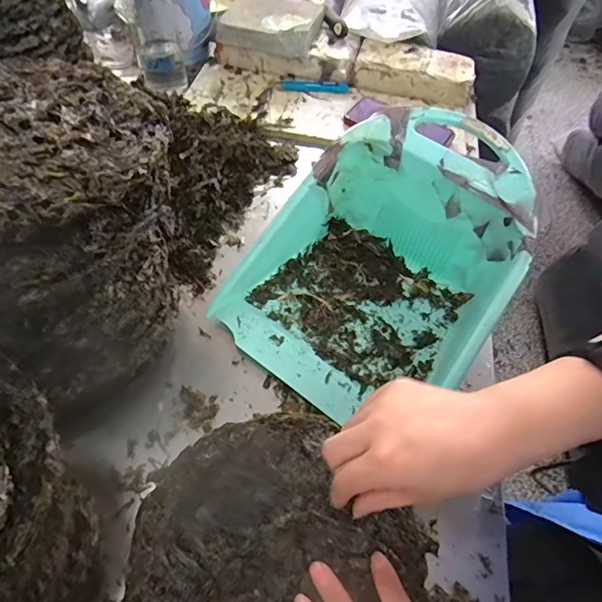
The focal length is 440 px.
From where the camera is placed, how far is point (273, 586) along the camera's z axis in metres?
0.297

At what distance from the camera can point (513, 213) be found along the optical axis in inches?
16.86

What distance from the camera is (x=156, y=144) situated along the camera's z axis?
298 millimetres

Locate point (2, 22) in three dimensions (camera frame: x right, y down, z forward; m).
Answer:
(-0.355, -0.331, 0.530)

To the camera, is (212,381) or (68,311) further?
(212,381)

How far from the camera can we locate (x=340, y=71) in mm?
776

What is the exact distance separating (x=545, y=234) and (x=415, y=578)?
174.2 centimetres

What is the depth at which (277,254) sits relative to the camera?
0.520m

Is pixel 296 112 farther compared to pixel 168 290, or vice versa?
pixel 296 112

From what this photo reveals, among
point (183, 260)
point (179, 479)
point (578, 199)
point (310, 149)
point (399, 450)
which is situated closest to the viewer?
point (399, 450)

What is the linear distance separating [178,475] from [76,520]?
0.092 metres

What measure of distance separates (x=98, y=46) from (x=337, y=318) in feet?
1.925

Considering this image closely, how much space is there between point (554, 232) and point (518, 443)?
1755 mm

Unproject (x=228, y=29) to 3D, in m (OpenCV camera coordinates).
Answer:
(-0.122, -0.458, 0.742)

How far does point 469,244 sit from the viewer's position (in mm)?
484

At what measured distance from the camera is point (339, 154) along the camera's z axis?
49.8cm

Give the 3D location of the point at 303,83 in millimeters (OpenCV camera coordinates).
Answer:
(5, -380, 767)

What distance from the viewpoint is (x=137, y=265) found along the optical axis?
385mm

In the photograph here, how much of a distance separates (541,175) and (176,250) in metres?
1.934

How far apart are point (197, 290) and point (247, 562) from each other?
29.9 centimetres

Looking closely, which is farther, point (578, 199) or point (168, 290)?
point (578, 199)

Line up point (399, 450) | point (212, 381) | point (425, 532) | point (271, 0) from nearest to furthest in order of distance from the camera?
point (399, 450)
point (425, 532)
point (212, 381)
point (271, 0)

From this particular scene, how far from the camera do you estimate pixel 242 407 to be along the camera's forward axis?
43.8cm
